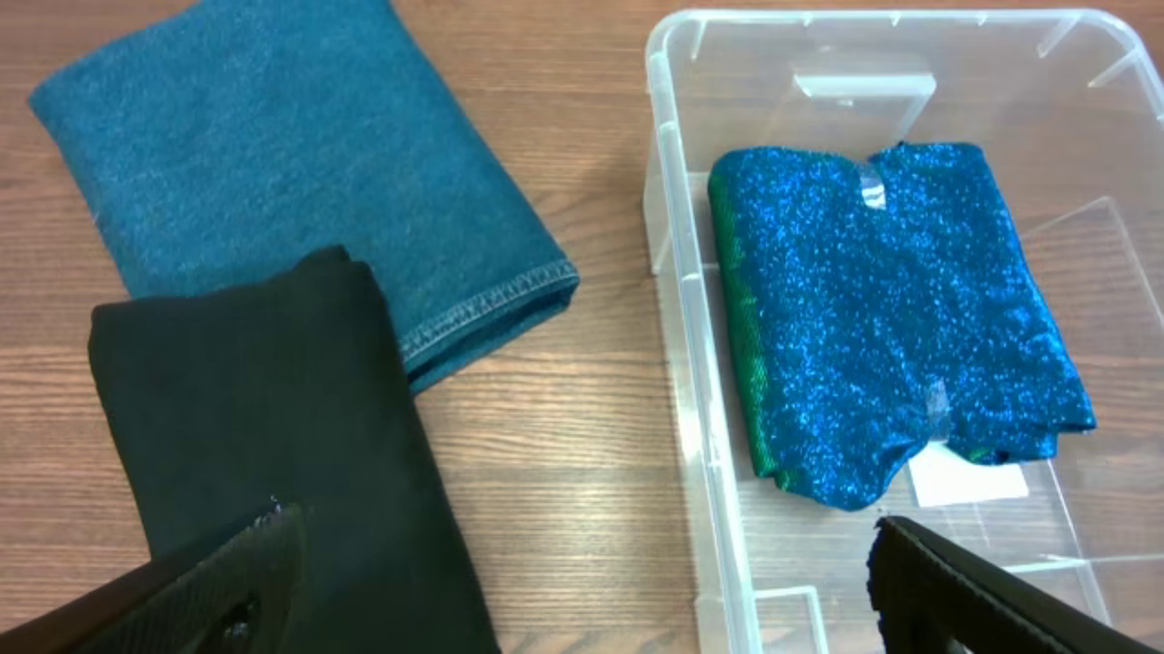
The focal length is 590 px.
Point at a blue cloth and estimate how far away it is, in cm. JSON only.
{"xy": [260, 128], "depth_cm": 35.8}
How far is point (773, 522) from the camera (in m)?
0.355
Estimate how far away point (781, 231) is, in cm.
35.8
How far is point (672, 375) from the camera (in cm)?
38.2
